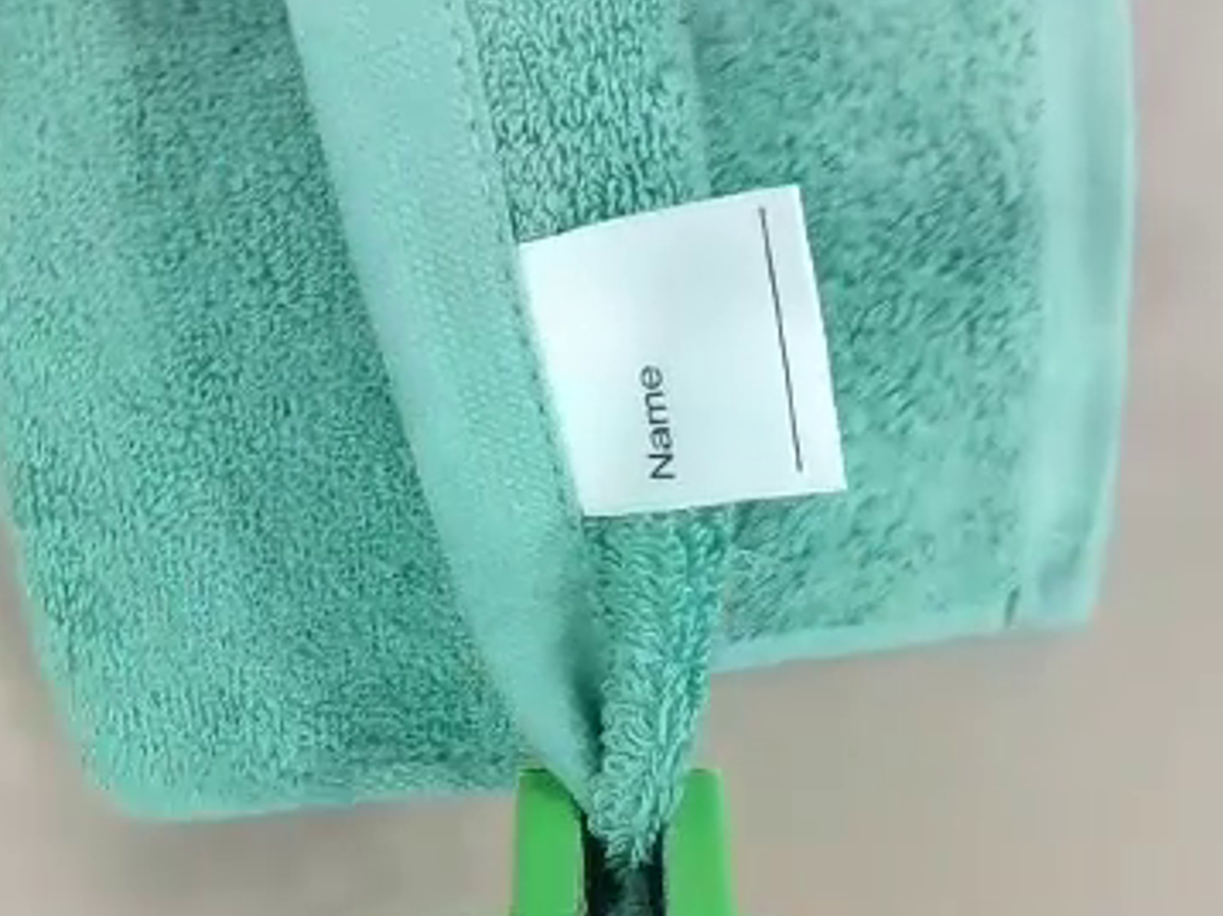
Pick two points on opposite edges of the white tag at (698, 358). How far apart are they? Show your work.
True size ≈ 2.9 cm
Edges: (548, 386), (823, 335)
Apparent size = √((823 − 548)² + (386 − 335)²) = 280 px
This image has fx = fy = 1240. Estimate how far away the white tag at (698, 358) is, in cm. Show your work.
Depth = focal length × true size / apparent size = 1240 × 2.9 / 280 = 12.8 cm
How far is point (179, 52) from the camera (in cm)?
15.7
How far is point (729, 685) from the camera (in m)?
0.21
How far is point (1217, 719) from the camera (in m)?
0.24
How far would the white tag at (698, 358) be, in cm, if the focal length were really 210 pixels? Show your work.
Depth = focal length × true size / apparent size = 210 × 2.9 / 280 = 2.2 cm
